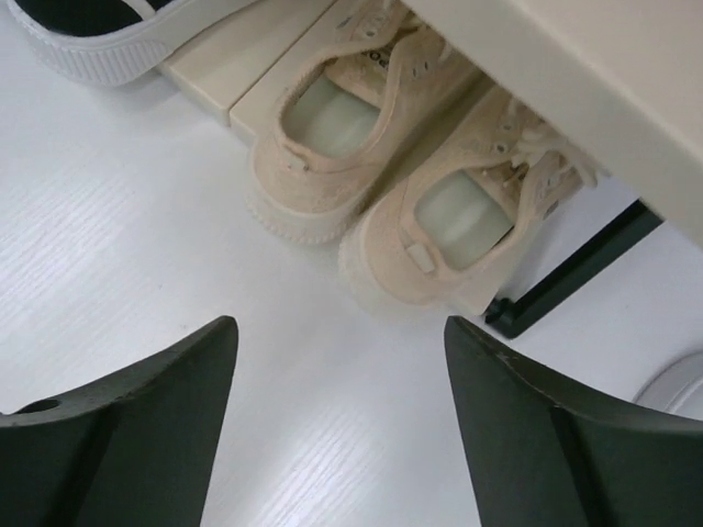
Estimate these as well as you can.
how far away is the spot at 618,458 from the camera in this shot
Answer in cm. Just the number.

5.3

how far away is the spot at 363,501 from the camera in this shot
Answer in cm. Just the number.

30.0

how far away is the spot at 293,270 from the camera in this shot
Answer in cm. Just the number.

31.5

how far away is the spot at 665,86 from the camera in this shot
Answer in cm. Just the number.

10.6

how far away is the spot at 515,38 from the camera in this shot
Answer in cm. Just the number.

10.7

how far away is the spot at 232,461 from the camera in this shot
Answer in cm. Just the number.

29.1

